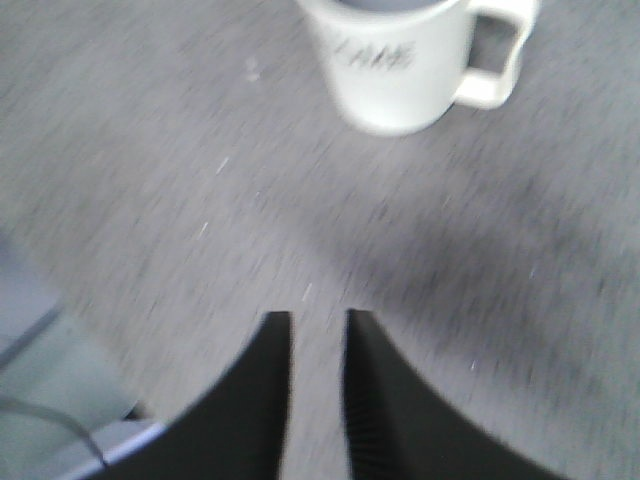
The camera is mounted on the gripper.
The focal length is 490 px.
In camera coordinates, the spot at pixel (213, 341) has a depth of twenty-seven centimetres.
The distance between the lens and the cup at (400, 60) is twenty-three centimetres.
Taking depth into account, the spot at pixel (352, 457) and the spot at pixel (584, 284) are twenty centimetres apart.
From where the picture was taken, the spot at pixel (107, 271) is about thirty centimetres away.
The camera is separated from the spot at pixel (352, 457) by ten centimetres.
